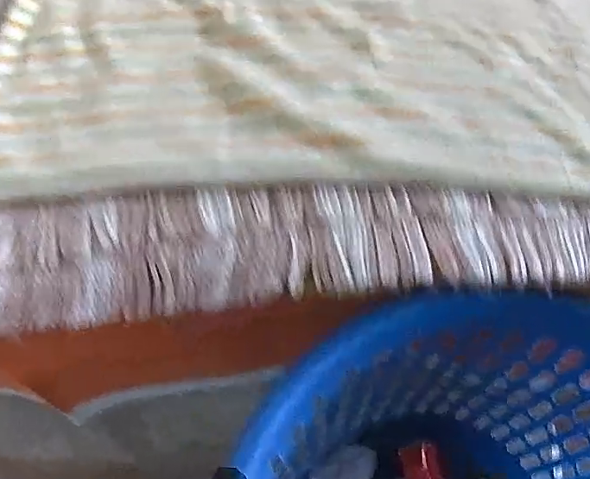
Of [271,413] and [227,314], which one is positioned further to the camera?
[271,413]

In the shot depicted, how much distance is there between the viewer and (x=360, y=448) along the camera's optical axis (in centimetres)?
38.8

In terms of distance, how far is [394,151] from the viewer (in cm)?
17.8

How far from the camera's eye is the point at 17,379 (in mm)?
242

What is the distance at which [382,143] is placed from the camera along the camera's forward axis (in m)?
0.180

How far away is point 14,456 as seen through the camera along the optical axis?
0.411 metres

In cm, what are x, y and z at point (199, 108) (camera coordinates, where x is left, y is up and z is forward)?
(3.4, 4.8, 18.6)

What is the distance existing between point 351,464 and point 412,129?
0.946 ft

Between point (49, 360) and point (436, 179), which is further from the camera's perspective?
point (49, 360)

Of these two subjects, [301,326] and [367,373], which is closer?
[301,326]

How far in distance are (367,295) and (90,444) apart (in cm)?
36.6

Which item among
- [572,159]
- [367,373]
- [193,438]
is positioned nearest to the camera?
[572,159]

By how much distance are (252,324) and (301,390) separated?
36 millimetres

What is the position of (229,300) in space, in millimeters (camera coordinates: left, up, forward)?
(20, -18, 160)

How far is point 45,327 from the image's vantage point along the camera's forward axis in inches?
6.19

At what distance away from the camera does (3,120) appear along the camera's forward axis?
18.2cm

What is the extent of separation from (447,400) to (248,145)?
250mm

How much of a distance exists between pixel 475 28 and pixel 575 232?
0.104m

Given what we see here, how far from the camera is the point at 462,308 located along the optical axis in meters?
0.206

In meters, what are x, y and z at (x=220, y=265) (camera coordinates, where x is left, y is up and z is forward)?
(0.023, -0.007, 0.162)

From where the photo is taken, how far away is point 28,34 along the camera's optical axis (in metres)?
0.202

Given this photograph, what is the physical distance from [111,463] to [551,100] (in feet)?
1.383

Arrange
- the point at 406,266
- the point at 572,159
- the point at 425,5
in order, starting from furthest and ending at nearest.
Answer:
the point at 425,5 > the point at 572,159 > the point at 406,266
